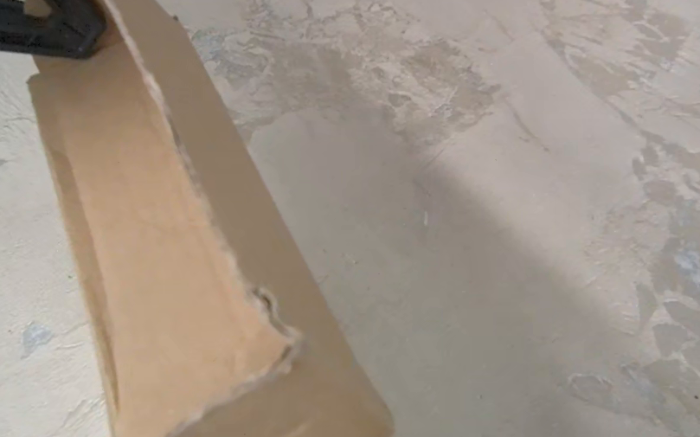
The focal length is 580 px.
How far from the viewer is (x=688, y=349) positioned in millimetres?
289

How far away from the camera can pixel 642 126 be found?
1.193 feet

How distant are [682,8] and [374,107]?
0.795ft

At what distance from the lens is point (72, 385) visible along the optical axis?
29.0cm

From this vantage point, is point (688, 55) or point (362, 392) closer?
point (362, 392)

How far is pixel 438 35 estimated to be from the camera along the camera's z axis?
1.363 ft

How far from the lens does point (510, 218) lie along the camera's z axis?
0.331 m

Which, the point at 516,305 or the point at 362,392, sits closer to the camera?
the point at 362,392

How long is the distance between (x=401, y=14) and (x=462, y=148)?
0.128 m

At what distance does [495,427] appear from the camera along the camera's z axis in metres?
0.273

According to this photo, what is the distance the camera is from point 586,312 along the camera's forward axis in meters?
0.301

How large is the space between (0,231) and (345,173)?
20.3 cm

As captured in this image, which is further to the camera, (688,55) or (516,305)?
(688,55)

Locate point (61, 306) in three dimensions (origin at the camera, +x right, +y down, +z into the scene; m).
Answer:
(-0.154, 0.043, 0.312)

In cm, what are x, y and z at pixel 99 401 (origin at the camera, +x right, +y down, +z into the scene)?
(-12.1, 8.1, 28.5)

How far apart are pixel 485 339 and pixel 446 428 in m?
0.046

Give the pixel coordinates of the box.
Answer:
[189,247]

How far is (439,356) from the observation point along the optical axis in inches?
11.45
